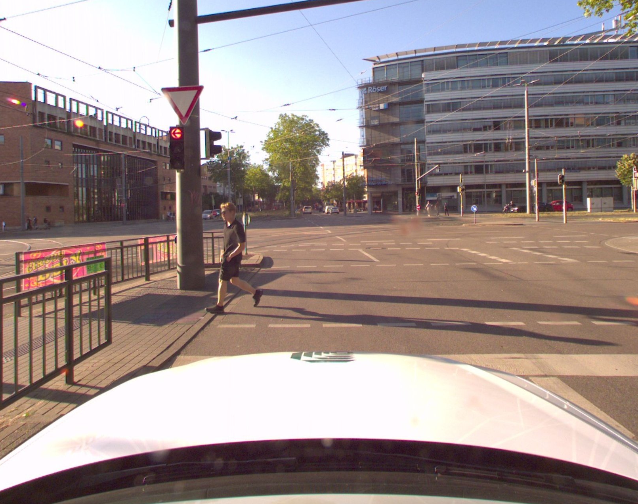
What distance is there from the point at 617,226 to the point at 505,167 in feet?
130

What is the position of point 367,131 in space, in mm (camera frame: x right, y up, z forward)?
(8254, 20068, 62812)

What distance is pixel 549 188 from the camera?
192 feet

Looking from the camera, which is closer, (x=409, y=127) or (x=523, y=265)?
(x=523, y=265)

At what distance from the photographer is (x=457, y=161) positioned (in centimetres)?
5794

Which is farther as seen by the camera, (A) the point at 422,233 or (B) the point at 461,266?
(A) the point at 422,233

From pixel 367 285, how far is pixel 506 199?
2290 inches

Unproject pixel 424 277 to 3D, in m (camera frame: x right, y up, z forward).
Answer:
(2.24, -0.52, 8.27)

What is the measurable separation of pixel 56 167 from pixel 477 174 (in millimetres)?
63659

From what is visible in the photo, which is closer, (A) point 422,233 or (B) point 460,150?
(A) point 422,233

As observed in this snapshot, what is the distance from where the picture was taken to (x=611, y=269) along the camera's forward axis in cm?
901

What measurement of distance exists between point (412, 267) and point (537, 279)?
9.09ft

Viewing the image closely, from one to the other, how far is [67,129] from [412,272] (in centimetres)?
6806

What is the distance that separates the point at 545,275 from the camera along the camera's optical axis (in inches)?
329

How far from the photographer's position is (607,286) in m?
7.21

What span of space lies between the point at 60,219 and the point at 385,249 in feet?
200

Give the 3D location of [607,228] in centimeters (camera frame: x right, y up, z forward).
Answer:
(1548, 130, 2068)

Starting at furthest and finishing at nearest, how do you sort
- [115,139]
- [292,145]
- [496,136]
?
[115,139] → [292,145] → [496,136]

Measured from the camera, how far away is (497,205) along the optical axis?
58987 millimetres

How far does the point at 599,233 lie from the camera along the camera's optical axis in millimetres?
18157

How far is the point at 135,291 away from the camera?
7.52m

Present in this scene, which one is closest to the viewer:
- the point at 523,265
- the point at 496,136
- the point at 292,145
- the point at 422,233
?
the point at 523,265

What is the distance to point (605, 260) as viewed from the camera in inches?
407
